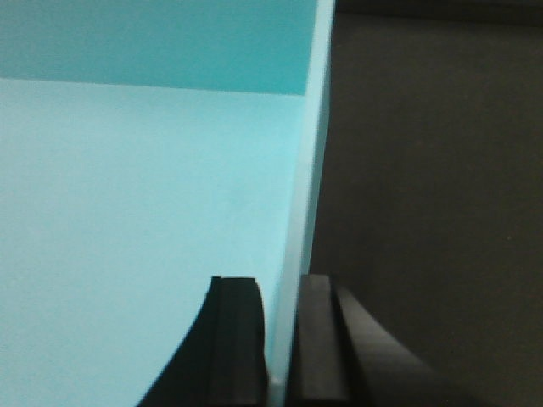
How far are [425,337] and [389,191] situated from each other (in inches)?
8.48

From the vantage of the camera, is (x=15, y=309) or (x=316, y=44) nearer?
(x=316, y=44)

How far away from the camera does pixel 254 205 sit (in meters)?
0.238

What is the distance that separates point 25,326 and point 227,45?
0.185 m

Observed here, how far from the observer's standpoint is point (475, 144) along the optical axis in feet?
2.139

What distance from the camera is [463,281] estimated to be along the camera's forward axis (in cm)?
51.3

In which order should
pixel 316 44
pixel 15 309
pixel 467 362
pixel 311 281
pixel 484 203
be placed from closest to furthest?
pixel 311 281
pixel 316 44
pixel 15 309
pixel 467 362
pixel 484 203

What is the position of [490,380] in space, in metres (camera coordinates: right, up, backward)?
(0.233, -0.203, -0.448)

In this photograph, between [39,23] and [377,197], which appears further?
[377,197]

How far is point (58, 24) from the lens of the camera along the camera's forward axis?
23.1 centimetres

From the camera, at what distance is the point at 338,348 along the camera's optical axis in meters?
0.094

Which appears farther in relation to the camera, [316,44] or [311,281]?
[316,44]

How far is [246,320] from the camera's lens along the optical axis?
96mm

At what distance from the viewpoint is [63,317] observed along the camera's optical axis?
0.224m

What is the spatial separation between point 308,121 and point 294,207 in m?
0.028

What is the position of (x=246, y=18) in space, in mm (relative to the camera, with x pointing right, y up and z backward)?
(-13, 88, -215)

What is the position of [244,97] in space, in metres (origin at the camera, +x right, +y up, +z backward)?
(-0.015, 0.053, -0.244)

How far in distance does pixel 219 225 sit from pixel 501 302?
0.404m

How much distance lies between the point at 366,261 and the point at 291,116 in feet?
1.159

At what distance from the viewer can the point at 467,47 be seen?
0.790 metres

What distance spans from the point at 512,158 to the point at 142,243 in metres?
0.587

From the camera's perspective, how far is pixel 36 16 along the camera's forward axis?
22.9cm

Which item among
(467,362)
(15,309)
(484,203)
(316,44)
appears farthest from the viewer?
(484,203)
